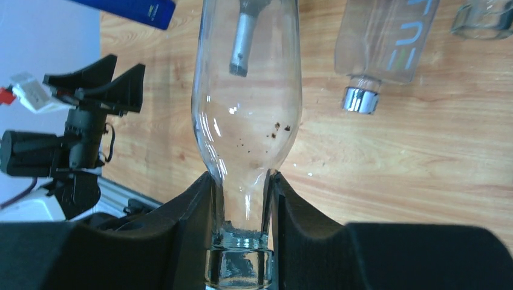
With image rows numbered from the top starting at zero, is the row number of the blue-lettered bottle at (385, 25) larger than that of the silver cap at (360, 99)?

no

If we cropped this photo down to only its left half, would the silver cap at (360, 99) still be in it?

no

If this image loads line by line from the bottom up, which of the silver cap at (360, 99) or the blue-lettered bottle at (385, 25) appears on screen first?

the silver cap

